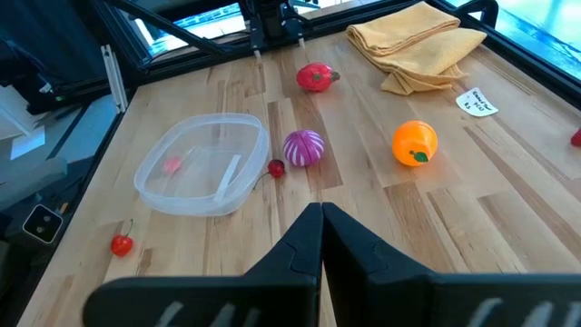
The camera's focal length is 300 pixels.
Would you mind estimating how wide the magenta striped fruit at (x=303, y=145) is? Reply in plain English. The physical width of the magenta striped fruit at (x=303, y=145) comes out to 55 millimetres.
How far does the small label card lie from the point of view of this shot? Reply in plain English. Measured from the camera, the small label card is 434 millimetres away.
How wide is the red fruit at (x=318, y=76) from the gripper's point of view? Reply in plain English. The breadth of the red fruit at (x=318, y=76) is about 58 millimetres.
